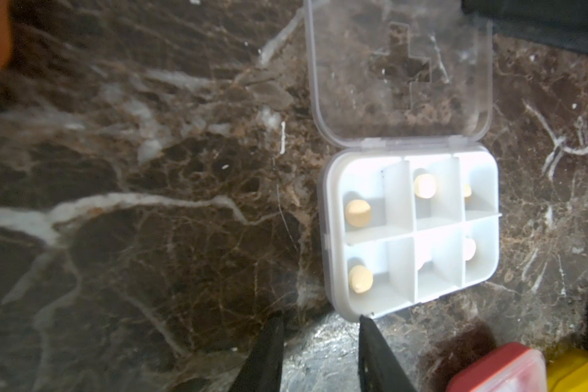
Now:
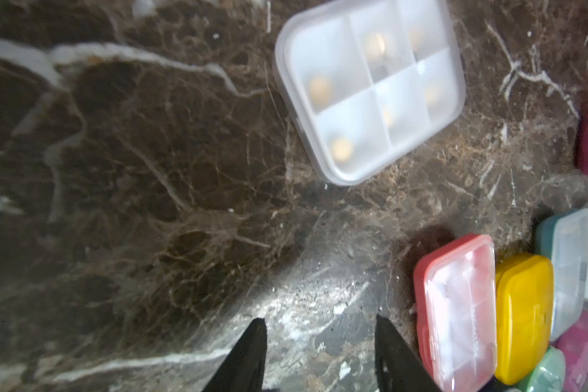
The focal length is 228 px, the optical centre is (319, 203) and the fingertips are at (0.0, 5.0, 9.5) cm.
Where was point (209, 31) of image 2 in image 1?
[218, 162]
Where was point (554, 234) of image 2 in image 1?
out of view
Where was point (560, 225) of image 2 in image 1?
out of view
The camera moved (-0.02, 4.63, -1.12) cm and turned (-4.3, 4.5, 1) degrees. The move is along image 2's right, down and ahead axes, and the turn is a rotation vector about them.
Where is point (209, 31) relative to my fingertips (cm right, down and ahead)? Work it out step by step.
Match in image 1: (218, 162)
Lens distortion: small
Corrected for the turn = (218, 162) rotated by (4.3, -4.5, -1) degrees = (193, 144)
Disparity in y = 144 - 31 = 113 px
Pixels from centre = 144 - 203 = -59 px
Depth = (focal length · move down - pixels from centre · move ahead) / disparity = (228 · 4.63 - (-59) · (-1.12)) / 113 = (1055.64 - 66.08) / 113 = 989.56 / 113 = 8.8 cm
Right of the camera ≈ -4.2 cm
Down from the camera ≈ -6.2 cm
Offset = (right, down, depth) - fingertips = (-4.2, -6.2, 8.8) - (0.0, 5.0, 9.5) = (-4.2, -11.2, -0.7) cm
Between the fingers? no
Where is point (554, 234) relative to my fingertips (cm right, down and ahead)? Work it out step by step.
Match in image 1: out of view, so can't triangulate
Estimated depth ≈ 20.0 cm
Right of the camera ≈ 20.8 cm
Down from the camera ≈ 2.6 cm
Offset = (right, down, depth) - fingertips = (20.8, 2.6, 20.0) - (0.0, 5.0, 9.5) = (20.8, -2.4, 10.5) cm
Between the fingers? no
